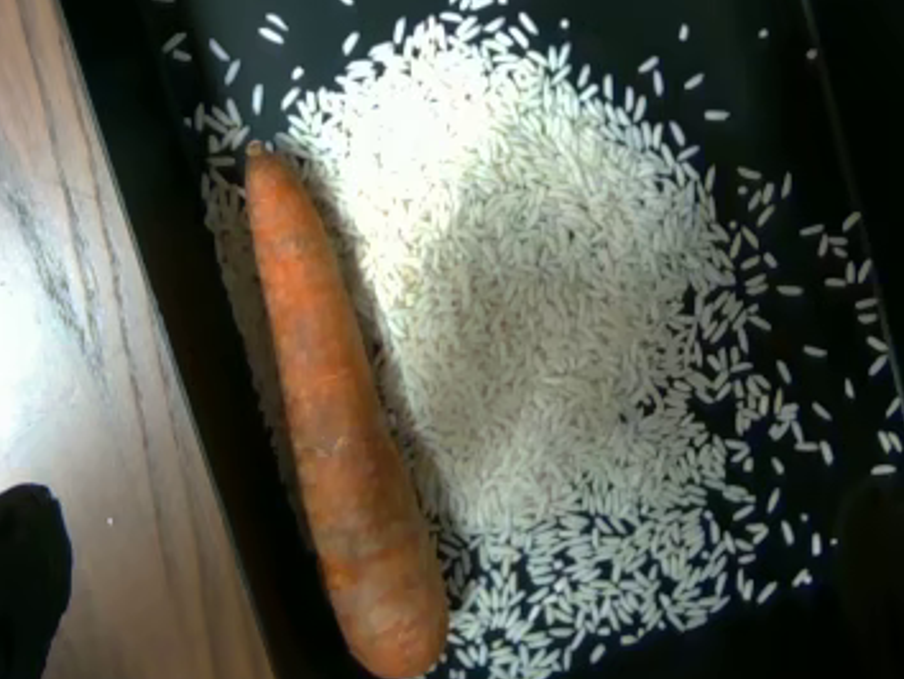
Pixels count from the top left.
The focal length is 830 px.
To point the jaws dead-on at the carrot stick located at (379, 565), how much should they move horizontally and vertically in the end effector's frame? 15 millimetres left, 77 millimetres down.
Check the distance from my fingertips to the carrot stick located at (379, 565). 102 millimetres.
